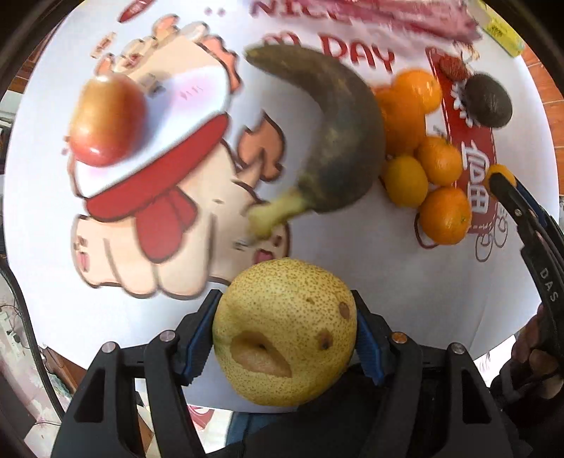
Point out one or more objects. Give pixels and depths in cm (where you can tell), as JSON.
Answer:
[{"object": "yellow speckled pear", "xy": [285, 331], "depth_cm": 7.1}, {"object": "red apple", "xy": [105, 119]}, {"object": "blackened banana", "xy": [338, 134], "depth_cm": 8.4}]

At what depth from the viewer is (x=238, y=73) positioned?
124 mm

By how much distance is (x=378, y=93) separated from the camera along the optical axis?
0.343 ft

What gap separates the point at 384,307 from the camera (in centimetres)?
15.8

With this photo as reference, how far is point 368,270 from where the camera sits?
0.499 ft

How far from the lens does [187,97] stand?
125 mm

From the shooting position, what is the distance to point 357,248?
0.488ft

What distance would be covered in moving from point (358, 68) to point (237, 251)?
174mm

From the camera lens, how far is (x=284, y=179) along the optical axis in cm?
13.9

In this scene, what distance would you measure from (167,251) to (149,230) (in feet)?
0.069

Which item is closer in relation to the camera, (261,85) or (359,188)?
(359,188)

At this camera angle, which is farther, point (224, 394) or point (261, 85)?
point (224, 394)

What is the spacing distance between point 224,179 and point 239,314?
3.64 inches

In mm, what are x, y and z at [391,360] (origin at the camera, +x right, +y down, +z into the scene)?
(40, 44, 63)

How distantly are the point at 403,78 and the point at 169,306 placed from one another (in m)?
0.251

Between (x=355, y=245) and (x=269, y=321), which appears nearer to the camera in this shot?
(x=269, y=321)

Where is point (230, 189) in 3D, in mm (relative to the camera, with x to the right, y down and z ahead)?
(-33, -33, 138)

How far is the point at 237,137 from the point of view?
5.23 inches
